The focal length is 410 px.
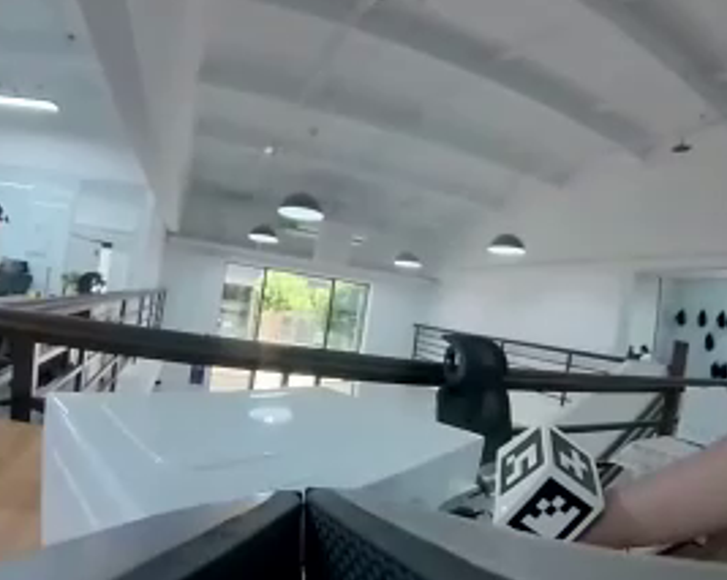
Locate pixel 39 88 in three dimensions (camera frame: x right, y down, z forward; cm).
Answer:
(-407.4, -262.5, 398.6)

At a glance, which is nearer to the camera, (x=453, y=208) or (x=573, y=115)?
(x=573, y=115)

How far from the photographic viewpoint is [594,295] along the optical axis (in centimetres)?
559.9

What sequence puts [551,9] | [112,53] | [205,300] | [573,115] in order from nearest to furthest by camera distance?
1. [112,53]
2. [551,9]
3. [573,115]
4. [205,300]

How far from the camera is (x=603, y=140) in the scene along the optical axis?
4856mm

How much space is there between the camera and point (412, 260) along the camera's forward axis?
609.3 centimetres

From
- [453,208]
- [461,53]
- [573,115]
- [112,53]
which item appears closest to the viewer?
[112,53]

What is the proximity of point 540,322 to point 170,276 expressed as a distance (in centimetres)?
551.5

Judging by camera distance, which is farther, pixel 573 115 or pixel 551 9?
pixel 573 115

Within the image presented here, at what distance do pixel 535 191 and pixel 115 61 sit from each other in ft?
19.695

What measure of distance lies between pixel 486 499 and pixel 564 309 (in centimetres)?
618.8

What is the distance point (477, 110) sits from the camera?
184.02 inches

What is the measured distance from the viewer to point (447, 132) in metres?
5.125

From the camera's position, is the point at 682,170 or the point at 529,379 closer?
the point at 529,379

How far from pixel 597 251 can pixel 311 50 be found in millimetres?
4539

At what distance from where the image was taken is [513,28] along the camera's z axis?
3268 mm

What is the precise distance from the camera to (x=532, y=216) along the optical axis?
6.172 m

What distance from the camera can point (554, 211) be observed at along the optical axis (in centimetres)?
595.0

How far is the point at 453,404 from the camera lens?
1178 millimetres

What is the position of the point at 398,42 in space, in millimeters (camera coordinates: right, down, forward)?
(364, -2222, 3393)

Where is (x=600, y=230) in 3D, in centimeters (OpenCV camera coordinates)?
(332.6, -82.0, 545.6)

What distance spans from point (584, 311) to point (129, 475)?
6372 millimetres

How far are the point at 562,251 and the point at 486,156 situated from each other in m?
1.808
